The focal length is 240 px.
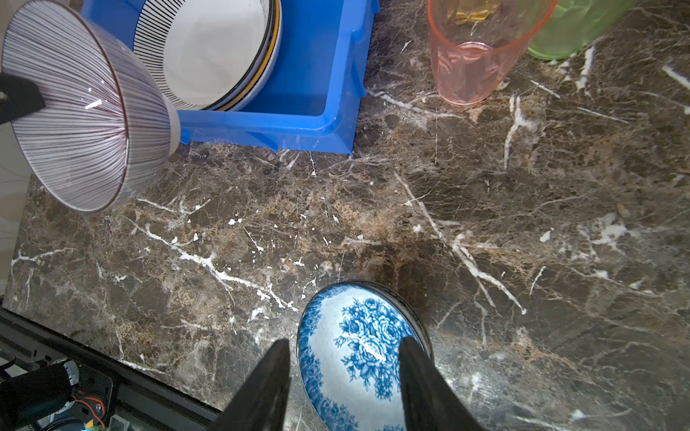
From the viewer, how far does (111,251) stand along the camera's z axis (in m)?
0.387

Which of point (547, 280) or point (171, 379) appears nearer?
point (547, 280)

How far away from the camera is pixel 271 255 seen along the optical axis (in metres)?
0.302

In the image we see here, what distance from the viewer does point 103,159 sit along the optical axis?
187mm

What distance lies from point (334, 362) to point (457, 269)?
14.6 cm

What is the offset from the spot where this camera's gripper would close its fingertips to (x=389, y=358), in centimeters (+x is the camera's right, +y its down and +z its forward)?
(4.1, 7.3, 12.5)

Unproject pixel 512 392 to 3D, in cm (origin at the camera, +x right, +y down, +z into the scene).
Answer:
(15.1, 15.0, 21.7)

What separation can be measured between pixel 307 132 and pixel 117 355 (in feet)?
1.435

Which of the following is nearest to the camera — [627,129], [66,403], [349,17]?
[349,17]

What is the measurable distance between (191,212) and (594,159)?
1.527ft

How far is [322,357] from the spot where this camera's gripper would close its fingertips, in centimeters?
15.2

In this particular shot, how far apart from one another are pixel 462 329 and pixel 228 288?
0.279 meters

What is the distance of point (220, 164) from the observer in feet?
1.119

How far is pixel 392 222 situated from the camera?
0.263 metres

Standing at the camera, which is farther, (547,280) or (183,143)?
(183,143)

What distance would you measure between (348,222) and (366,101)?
0.136 metres

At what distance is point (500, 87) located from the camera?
0.806 feet

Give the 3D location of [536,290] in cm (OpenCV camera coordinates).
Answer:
(17.4, 6.6, 22.0)

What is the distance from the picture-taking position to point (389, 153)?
0.272 m

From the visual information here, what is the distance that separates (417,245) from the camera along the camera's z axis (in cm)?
25.3

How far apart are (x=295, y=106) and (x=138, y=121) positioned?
0.190m

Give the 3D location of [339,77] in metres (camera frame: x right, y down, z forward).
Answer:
(-0.004, -0.100, 0.190)

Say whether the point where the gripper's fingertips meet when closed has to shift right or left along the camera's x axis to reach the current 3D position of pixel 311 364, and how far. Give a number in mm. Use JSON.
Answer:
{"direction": "left", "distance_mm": 29}

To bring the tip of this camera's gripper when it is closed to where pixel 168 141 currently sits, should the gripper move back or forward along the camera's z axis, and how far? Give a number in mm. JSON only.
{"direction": "forward", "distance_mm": 77}

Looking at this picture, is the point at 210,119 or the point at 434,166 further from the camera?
the point at 434,166

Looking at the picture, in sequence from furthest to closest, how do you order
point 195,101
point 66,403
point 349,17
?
point 66,403 → point 195,101 → point 349,17

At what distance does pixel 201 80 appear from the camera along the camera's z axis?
324 mm
